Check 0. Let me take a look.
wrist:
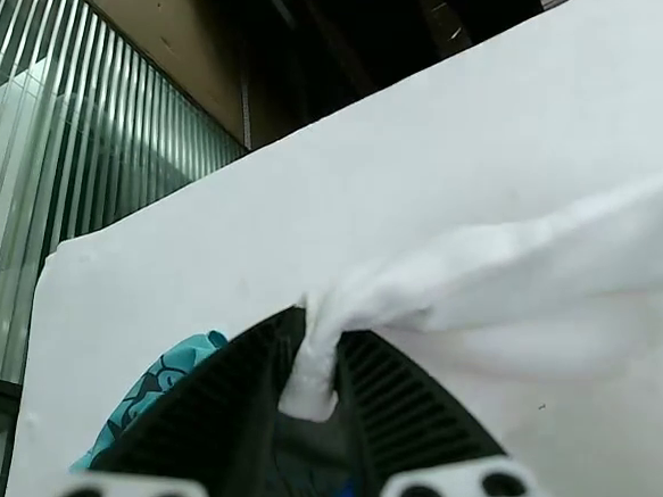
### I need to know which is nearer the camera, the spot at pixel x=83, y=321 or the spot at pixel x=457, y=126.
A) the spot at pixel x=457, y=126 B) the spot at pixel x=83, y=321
A)

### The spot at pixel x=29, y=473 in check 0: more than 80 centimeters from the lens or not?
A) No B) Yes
A)

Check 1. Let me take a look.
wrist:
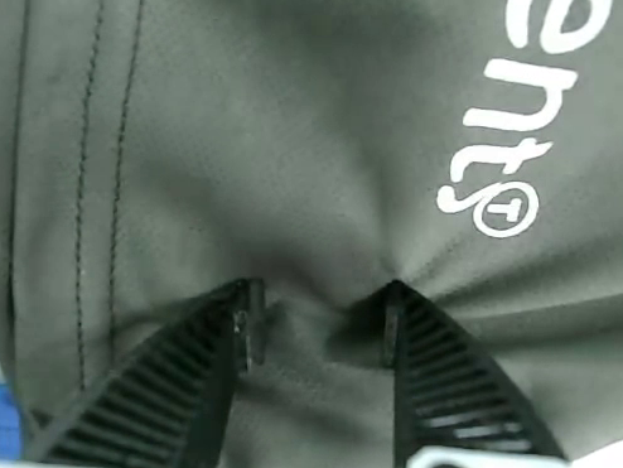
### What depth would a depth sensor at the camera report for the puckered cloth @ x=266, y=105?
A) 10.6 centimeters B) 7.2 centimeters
A)

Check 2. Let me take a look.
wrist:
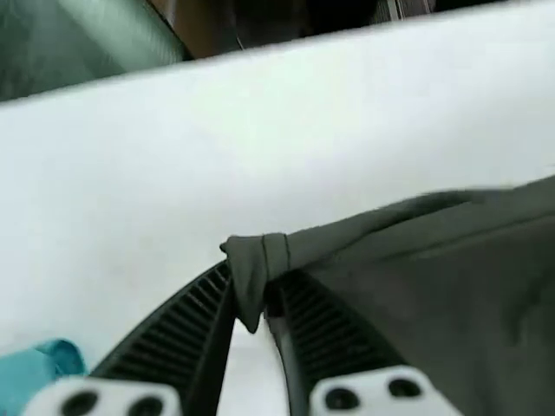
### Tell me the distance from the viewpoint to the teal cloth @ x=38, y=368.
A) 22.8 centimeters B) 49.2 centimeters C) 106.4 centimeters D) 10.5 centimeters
A)

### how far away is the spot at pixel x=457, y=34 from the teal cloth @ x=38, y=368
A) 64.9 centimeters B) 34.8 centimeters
B)

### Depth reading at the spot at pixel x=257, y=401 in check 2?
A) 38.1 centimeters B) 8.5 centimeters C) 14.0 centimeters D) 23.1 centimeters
D)

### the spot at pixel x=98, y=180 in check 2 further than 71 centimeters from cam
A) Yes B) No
B)

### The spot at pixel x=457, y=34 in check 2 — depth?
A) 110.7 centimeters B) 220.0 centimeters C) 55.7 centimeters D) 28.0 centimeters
D)

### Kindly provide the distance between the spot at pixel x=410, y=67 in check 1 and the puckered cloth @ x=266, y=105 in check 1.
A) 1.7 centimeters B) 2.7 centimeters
B)

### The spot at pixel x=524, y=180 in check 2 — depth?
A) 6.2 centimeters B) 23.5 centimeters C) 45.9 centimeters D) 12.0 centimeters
B)

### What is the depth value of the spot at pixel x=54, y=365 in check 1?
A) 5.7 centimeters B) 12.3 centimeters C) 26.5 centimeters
B)

